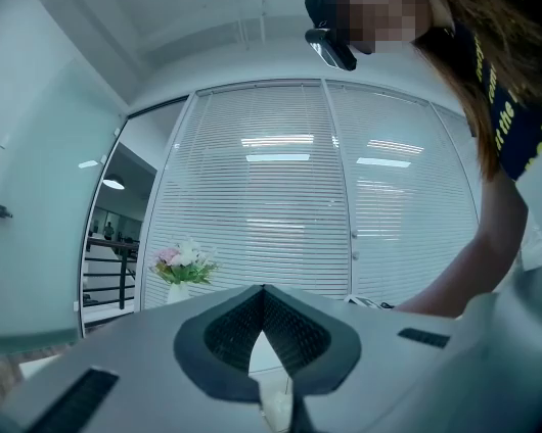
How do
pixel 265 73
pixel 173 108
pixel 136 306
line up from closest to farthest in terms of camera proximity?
pixel 136 306
pixel 265 73
pixel 173 108

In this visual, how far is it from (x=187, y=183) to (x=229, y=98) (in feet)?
2.60

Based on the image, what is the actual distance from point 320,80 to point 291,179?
94.9cm

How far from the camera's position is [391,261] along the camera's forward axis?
0.64 meters

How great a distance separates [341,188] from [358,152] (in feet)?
0.89

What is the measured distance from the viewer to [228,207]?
2.579 ft

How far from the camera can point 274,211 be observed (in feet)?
2.50

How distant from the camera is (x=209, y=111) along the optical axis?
1005mm

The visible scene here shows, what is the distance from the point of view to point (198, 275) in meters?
0.43

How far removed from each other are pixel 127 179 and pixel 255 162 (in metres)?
2.69

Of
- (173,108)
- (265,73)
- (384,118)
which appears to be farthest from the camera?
(173,108)

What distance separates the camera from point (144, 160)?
165.2cm

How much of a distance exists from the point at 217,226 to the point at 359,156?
88.0cm

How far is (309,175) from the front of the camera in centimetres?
79.5

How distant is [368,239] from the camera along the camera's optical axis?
26.66 inches

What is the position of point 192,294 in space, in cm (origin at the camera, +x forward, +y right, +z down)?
(68.4, -39.3, 40.2)

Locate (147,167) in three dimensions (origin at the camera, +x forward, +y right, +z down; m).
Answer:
(1.780, -1.760, -0.696)

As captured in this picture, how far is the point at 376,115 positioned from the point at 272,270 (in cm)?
123.2

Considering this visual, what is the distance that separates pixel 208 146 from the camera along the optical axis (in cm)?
90.8

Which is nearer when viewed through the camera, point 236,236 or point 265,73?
point 236,236

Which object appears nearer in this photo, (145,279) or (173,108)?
(145,279)

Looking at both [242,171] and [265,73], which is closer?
[242,171]

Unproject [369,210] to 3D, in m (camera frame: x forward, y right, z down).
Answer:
(0.712, 0.498, -0.026)
